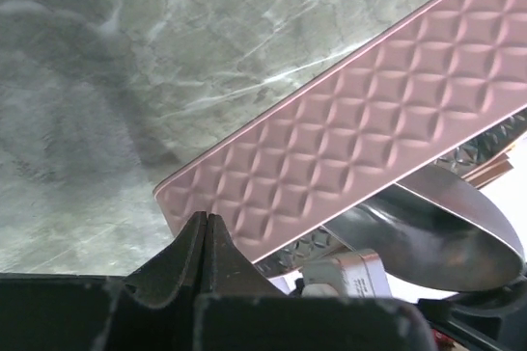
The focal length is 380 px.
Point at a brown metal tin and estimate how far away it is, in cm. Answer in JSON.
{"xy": [450, 70], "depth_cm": 13.1}
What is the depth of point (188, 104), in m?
0.13
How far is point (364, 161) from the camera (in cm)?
13.6
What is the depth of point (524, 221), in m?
0.80
